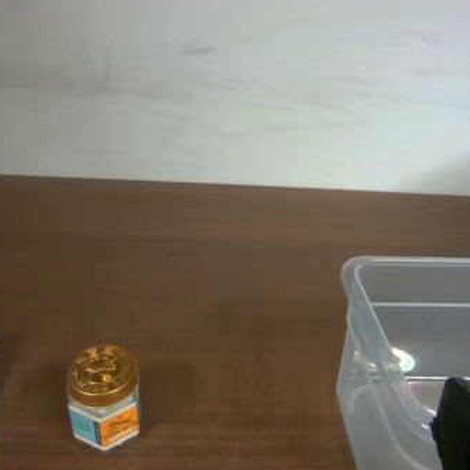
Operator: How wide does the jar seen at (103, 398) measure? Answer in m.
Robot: Best guess: 0.038 m.
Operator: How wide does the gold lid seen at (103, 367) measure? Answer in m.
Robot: Best guess: 0.039 m.
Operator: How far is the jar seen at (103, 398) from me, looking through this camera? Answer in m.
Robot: Depth: 0.251 m.
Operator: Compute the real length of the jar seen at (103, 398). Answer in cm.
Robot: My estimate is 6.0 cm.
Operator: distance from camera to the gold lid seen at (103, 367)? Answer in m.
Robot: Looks like 0.262 m.
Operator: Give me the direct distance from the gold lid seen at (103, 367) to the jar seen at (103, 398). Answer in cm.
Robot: approx 1.9 cm
